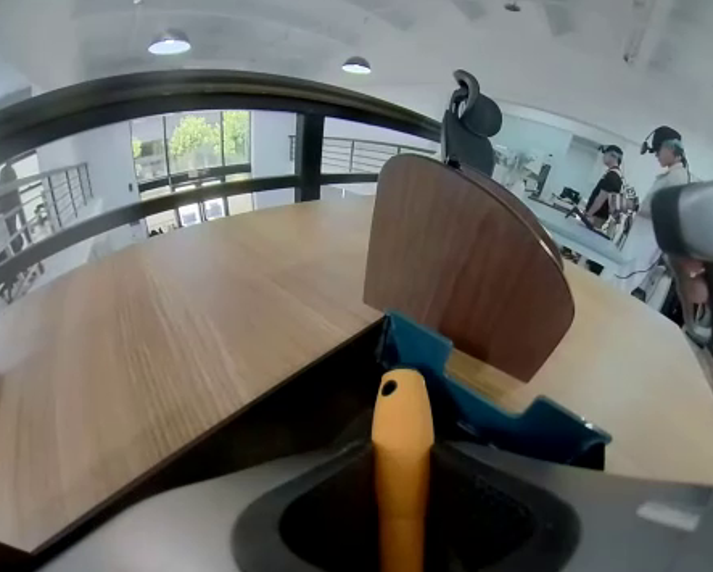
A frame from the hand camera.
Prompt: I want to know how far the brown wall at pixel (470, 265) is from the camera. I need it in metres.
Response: 0.147 m.

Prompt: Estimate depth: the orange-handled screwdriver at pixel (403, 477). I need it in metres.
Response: 0.075 m.

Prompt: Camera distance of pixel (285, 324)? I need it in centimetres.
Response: 19.0 cm.

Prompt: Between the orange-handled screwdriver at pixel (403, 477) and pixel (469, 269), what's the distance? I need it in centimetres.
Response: 12.7 cm.

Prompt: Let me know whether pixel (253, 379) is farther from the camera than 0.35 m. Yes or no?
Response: No.

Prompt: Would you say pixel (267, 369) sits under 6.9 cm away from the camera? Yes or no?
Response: No.

